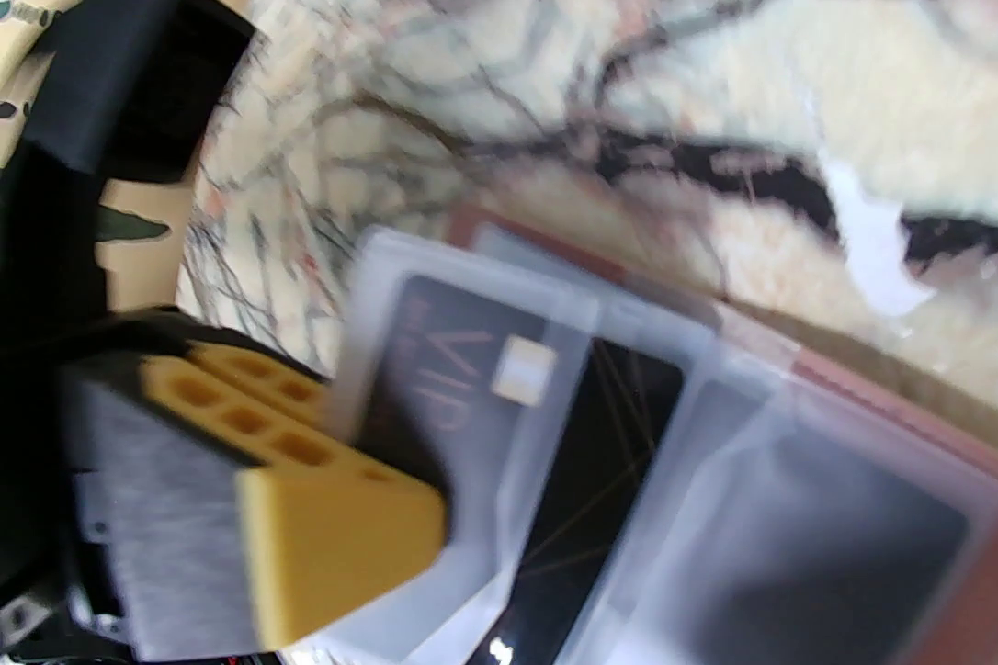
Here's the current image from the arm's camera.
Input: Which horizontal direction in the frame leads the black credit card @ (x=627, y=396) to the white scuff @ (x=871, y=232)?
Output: right
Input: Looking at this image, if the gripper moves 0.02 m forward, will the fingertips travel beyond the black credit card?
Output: nope
